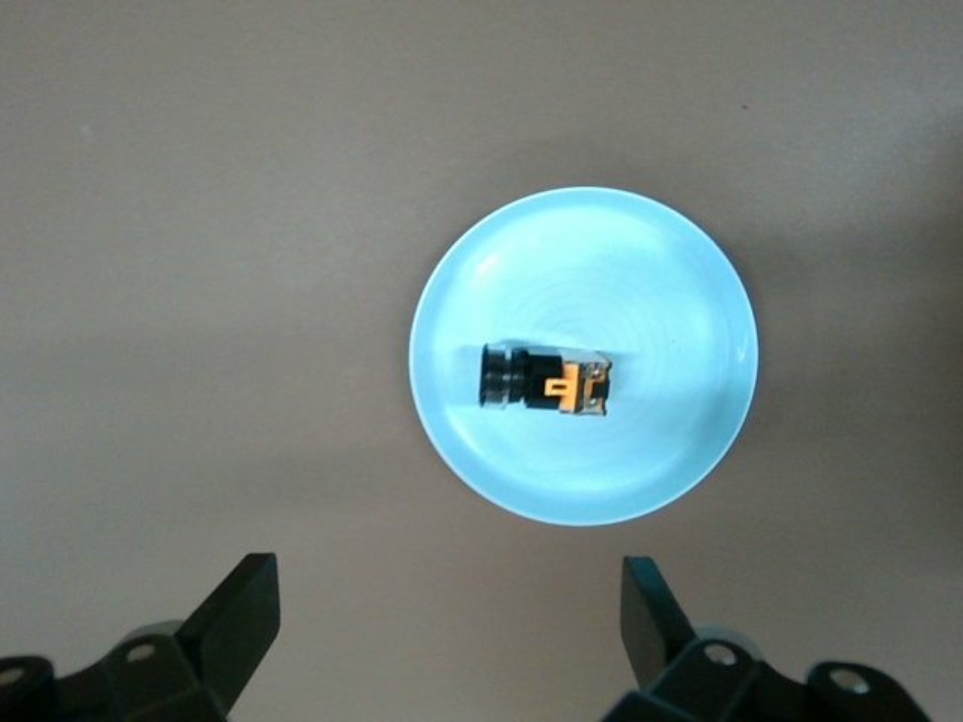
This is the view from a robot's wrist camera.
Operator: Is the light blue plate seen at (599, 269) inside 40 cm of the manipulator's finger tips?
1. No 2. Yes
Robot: 2. Yes
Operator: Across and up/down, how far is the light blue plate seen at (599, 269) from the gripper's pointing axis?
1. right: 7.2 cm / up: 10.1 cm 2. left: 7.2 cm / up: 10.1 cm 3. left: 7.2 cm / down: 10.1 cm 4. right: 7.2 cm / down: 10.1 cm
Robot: 1. right: 7.2 cm / up: 10.1 cm
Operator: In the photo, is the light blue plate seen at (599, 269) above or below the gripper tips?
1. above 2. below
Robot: 1. above
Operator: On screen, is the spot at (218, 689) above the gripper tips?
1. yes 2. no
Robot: 2. no
